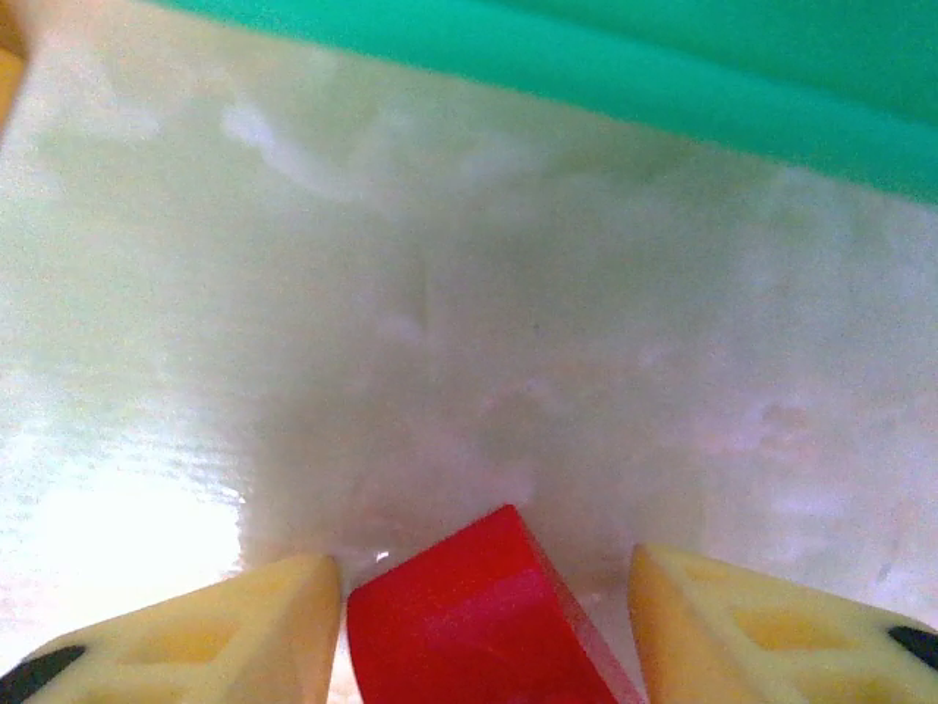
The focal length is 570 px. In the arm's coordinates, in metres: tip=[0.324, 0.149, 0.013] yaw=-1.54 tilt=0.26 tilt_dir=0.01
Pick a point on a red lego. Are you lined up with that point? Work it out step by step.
Red lego: at (469, 615)
Going straight down, the gripper lands at: (483, 576)
Error right in the picture ≈ -0.002 m
Error up in the picture ≈ 0.006 m (measured parallel to the ground, though from here the point appears below the landing spot)
Picture right, in the arm's axes = (cos(yaw), sin(yaw)) = (cos(-1.54), sin(-1.54)) = (0.031, -1.000)
Picture up, in the arm's axes = (-sin(yaw), cos(yaw)) = (1.000, 0.031)
Move = error right × picture right + error up × picture up = -0.002 × (0.031, -1.000) + 0.006 × (1.000, 0.031) = (0.006, 0.002) m
Goal = tip + move = (0.324, 0.149) + (0.006, 0.002) = (0.330, 0.151) m
Distance to move = √(0.006² + 0.002²) = 0.006 m
Lined up (within 0.02 m)? 0.006 < 0.02, so yes
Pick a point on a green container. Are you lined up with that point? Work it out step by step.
Green container: at (614, 66)
Going straight down, the gripper lands at: (483, 576)
Error right in the picture ≈ 0.013 m
Error up in the picture ≈ 0.068 m
Picture right, in the arm's axes = (cos(yaw), sin(yaw)) = (cos(-1.54), sin(-1.54)) = (0.031, -1.000)
Picture up, in the arm's axes = (-sin(yaw), cos(yaw)) = (1.000, 0.031)
Move = error right × picture right + error up × picture up = 0.013 × (0.031, -1.000) + 0.068 × (1.000, 0.031) = (0.068, -0.011) m
Goal = tip + move = (0.324, 0.149) + (0.068, -0.011) = (0.392, 0.138) m
Distance to move = √(0.068² + (-0.011)²) = 0.069 m
Lined up (within 0.02 m)? 0.069 ≥ 0.02, so no
